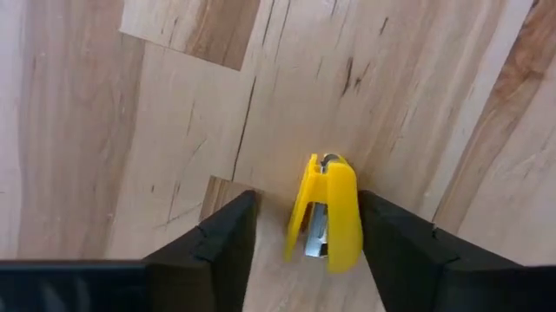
Operator: fingertips—the small yellow stapler at (328, 212) distance?
1) 1.0 inches
2) 0.5 inches
Robot: 1
